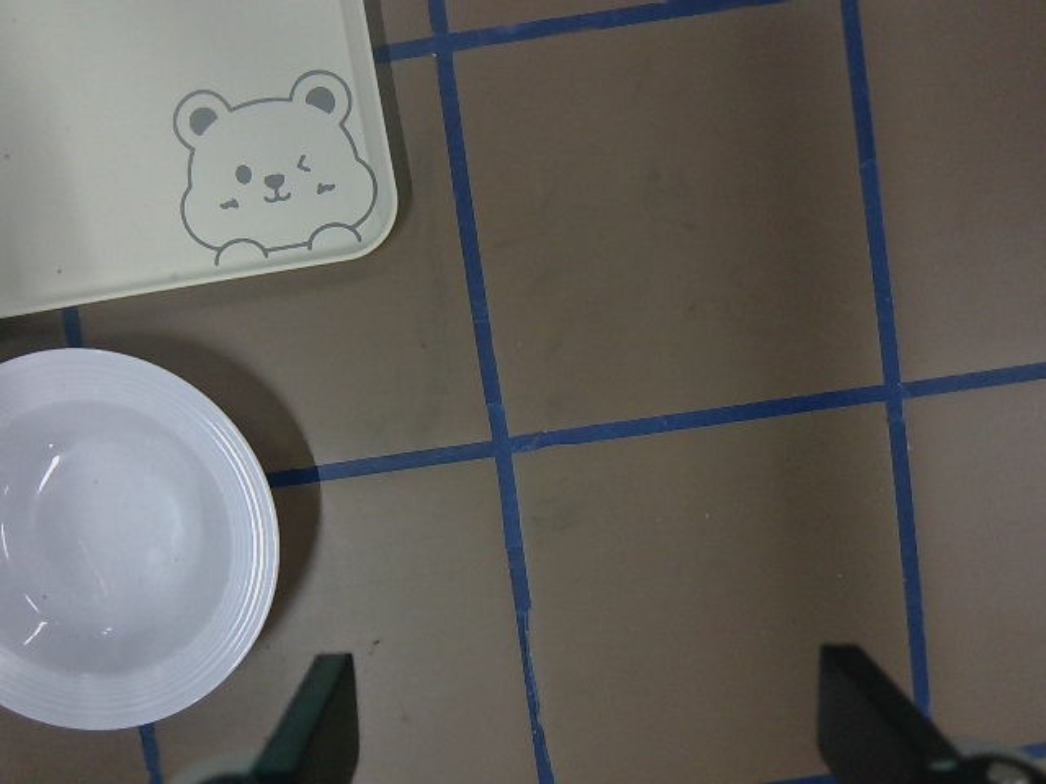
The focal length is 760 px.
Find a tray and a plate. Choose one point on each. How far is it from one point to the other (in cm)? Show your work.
Tray: at (178, 147), depth ≈ 44.5 cm
Plate: at (123, 539), depth ≈ 46.4 cm
Difference in the image plane ≈ 23.8 cm
Depth difference = 46.4 - 44.5 = 1.9 cm
Distance = √(difference in the image plane² + depth difference²) = √(23.8² + 1.9²) = 23.9 cm
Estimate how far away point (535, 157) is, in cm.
44.7
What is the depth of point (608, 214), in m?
0.45
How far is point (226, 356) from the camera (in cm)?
45.9
